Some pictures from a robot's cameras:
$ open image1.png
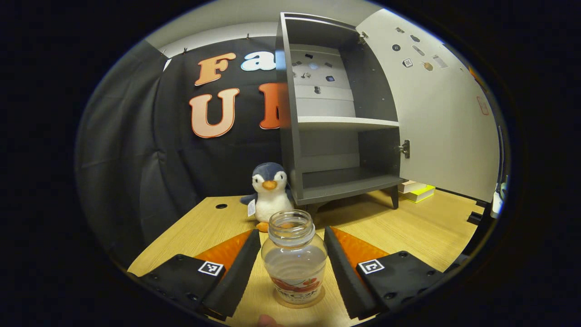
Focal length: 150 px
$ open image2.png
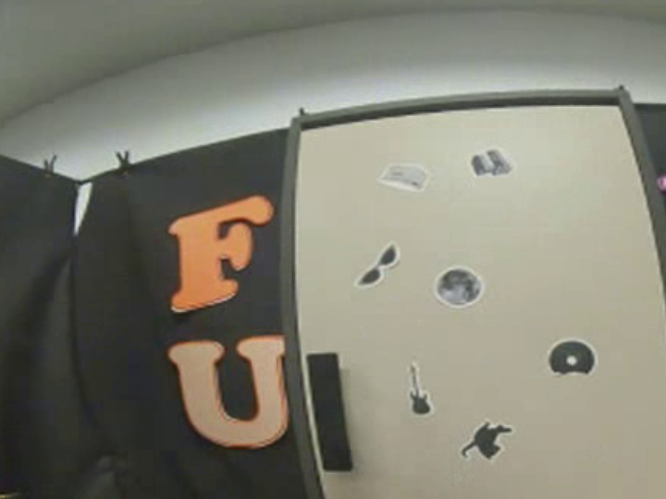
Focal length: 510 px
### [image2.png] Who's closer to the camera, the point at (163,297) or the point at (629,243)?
point at (629,243)

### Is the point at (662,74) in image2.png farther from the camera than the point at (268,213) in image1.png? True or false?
true

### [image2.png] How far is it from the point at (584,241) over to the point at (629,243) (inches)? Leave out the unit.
1.6

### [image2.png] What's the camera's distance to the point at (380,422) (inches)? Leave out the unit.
16.0

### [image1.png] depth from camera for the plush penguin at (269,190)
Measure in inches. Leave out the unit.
15.3

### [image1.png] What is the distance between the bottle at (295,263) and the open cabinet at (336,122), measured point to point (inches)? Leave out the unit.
12.8

